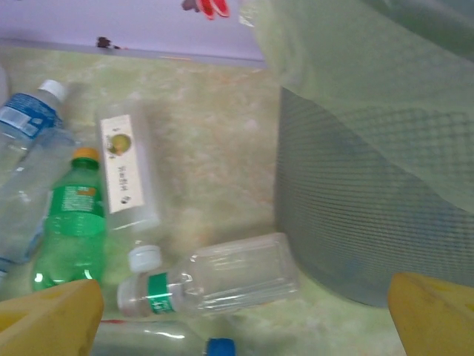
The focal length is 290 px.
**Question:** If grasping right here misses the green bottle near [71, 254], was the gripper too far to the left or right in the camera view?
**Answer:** right

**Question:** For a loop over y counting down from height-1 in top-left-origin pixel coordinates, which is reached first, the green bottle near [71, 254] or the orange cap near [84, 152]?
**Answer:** the green bottle

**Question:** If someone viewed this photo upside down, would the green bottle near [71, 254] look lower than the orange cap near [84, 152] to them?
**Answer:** no

